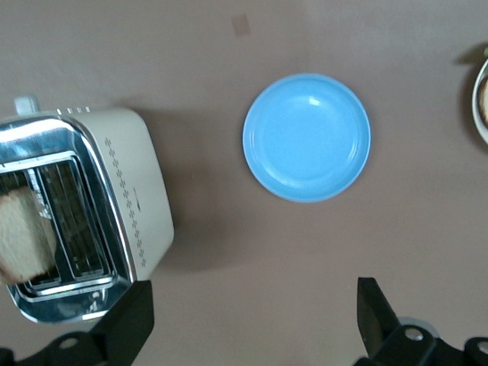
Is the toaster most distant from the right or left edge of the photo?
[A] right
[B] left
-> A
If I rotate the picture 270 degrees clockwise, is the gripper below or above the toaster?
[A] above
[B] below
-> A
